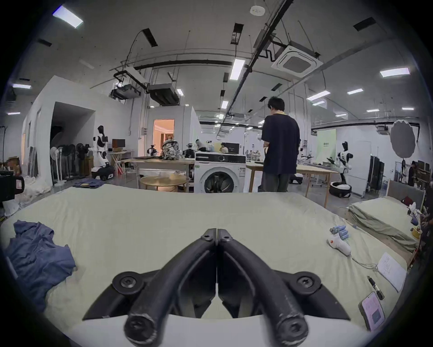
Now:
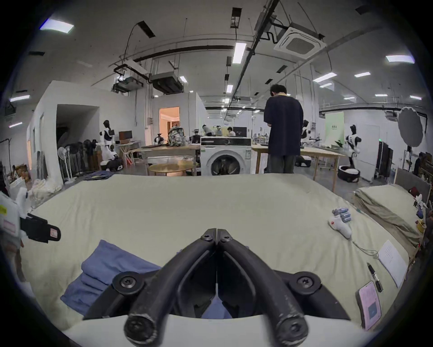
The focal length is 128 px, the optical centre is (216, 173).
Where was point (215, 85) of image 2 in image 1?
[211, 100]
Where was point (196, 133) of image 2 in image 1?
[190, 147]
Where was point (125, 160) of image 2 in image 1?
[116, 169]
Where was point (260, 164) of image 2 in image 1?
[254, 182]
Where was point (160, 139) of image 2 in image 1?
[153, 150]
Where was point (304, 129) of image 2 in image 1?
[298, 147]
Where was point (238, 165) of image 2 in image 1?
[231, 182]
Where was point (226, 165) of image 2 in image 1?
[219, 182]
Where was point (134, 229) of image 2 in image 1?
[126, 249]
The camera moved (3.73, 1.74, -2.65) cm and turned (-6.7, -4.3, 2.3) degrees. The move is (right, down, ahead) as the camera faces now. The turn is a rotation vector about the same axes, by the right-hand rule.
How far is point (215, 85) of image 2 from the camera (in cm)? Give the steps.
Same point in image 1: (211, 100)
Lens distortion: too large to triangulate
Depth ~ 765.0 cm
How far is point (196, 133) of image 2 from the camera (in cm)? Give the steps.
Same point in image 1: (190, 147)
Lens distortion: small
Without the rotation = (190, 147) rotated by (6.7, 4.3, -2.3) degrees = (198, 132)
Shift in x = 198 - 196 = 2 px, too small to triangulate
Depth ~ 278.9 cm
